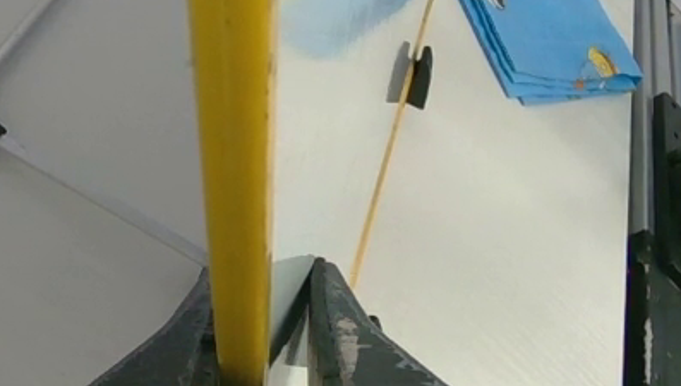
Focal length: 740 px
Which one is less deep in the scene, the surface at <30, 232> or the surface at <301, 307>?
the surface at <301, 307>
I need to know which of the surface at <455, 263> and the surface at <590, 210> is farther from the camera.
the surface at <590, 210>
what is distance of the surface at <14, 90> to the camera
roughly 24.4 cm
